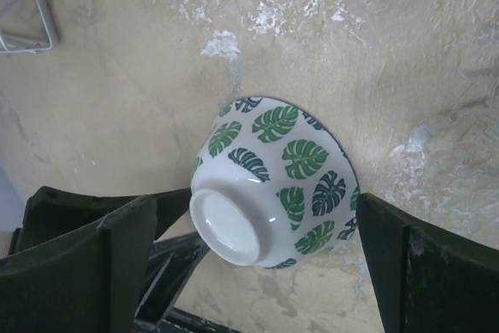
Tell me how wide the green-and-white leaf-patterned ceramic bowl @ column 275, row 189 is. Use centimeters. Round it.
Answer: About 10 cm, judging by the image.
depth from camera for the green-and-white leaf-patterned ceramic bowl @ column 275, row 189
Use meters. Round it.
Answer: Roughly 0.18 m from the viewpoint.
